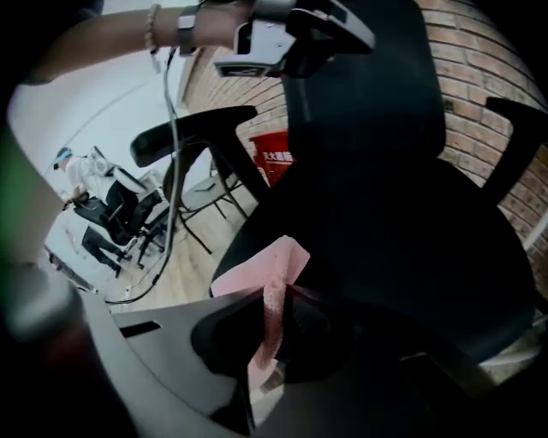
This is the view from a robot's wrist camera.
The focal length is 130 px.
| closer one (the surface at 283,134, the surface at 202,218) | the surface at 283,134 |
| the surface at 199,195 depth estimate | 677 millimeters |
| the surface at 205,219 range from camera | 1250 millimeters |
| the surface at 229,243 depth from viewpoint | 904 millimeters |
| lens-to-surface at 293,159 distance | 580 millimeters |
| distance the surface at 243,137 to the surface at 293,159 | 785 millimeters |
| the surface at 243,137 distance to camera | 1067 millimeters |
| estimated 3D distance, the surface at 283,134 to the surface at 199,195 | 564 millimeters |
